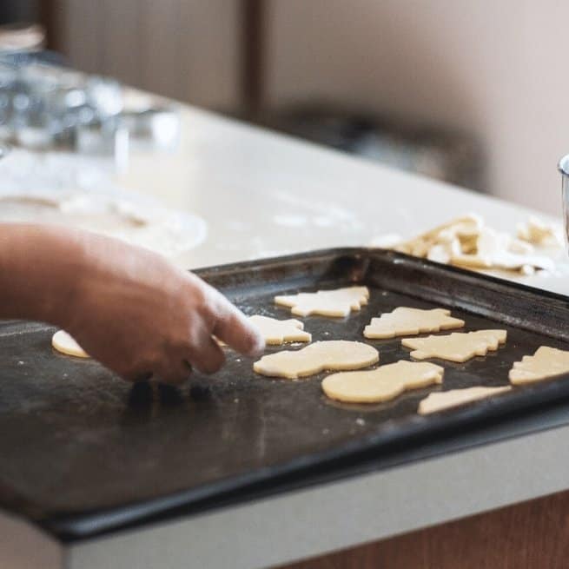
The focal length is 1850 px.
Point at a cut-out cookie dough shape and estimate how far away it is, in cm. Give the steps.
Location: (317, 359)
Edge pixels: (253, 367), (377, 351)
Span in pixels = √((377 − 253)² + (367 − 351)²) = 125 px
Actual span ≈ 8.0 cm
Distance = focal length × actual span / span in pixels = 1850 × 8.0 / 125 = 118.4 cm
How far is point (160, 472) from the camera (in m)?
1.00
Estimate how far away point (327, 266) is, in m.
1.41
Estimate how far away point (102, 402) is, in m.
1.11
